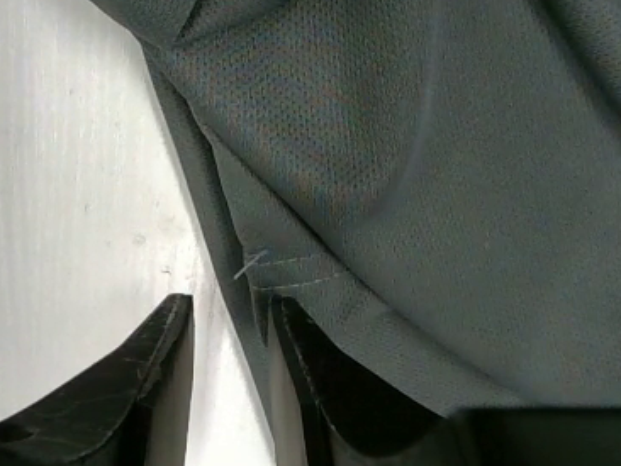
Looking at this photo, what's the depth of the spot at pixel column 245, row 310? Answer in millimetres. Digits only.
172
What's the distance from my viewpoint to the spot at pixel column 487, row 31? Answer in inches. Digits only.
5.6
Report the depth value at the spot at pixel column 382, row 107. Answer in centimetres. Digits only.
14.2
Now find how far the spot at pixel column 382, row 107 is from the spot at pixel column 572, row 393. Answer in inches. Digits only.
3.7
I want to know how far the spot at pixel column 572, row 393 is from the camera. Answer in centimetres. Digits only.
18.2
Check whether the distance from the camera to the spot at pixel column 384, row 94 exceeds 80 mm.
yes
